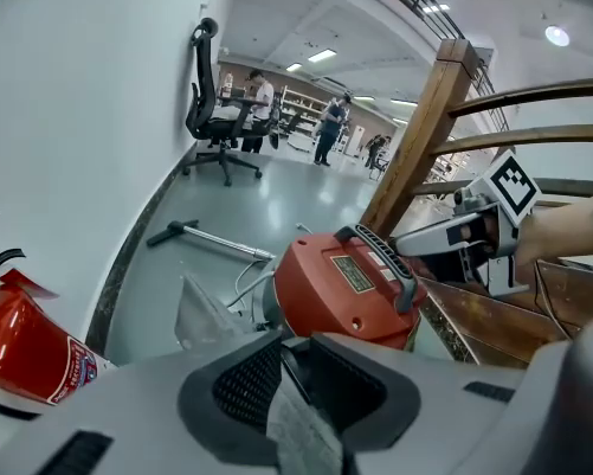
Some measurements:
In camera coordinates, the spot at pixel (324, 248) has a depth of 23.8 cm.
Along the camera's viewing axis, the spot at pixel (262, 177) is 167.1 cm out.
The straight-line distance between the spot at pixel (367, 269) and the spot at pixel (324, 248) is 6.8 cm.
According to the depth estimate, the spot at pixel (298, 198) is 149.8 cm from the camera.
